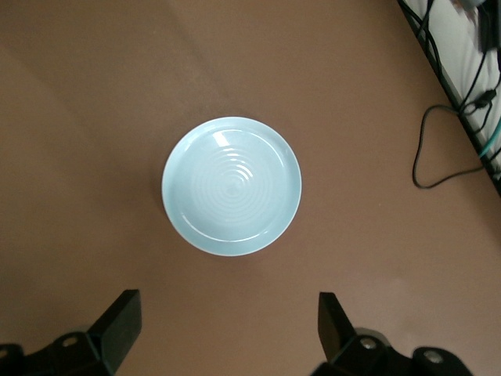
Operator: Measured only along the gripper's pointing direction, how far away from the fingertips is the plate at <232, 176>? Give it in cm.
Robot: 25.1
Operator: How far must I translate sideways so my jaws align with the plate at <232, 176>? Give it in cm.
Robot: 1.4 left
